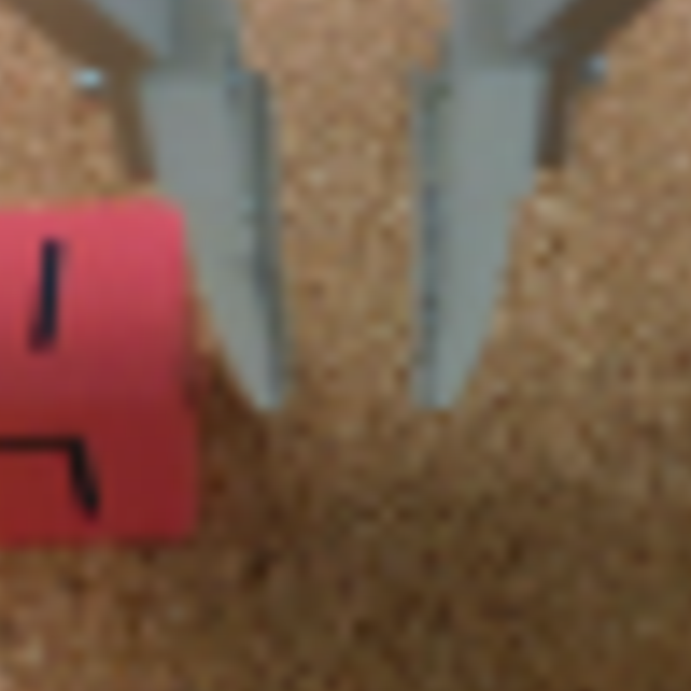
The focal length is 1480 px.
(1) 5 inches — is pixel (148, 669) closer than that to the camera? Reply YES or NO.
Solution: NO
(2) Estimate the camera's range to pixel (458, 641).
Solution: 8.2 inches from the camera.
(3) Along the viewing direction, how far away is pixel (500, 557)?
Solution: That's 8.5 inches.
